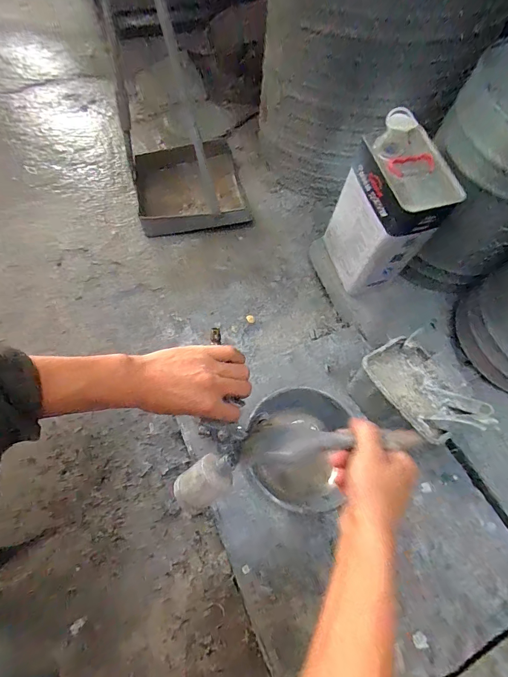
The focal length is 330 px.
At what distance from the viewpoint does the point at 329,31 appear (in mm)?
569

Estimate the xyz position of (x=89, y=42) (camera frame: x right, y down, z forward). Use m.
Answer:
(-0.609, -1.094, 1.228)

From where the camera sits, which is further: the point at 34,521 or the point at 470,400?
the point at 34,521

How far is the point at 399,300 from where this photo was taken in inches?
27.44

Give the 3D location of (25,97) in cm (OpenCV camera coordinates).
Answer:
(-70.0, -73.9, 101.7)

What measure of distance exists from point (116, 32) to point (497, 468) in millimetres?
1764

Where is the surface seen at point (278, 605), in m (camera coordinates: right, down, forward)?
(0.032, 0.351, 0.436)

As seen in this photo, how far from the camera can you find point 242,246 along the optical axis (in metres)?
0.843

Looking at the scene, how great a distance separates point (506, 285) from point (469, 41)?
432 millimetres

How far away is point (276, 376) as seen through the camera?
23.99 inches

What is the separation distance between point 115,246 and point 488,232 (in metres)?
0.776

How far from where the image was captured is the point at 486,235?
0.555 meters

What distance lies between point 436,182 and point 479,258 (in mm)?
193

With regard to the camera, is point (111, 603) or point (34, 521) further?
point (34, 521)

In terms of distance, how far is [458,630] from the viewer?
43.8 cm

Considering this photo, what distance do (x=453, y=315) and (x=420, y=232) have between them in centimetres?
22.6

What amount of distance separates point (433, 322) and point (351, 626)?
0.586 metres

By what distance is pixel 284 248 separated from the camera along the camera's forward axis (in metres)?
0.836

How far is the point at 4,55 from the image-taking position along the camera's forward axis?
1120mm

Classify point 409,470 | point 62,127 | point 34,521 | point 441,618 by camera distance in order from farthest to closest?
point 62,127 > point 34,521 > point 441,618 > point 409,470

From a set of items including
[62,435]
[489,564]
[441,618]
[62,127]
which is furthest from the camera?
[62,127]

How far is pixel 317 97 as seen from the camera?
26.84 inches

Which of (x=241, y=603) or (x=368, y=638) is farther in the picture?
(x=241, y=603)
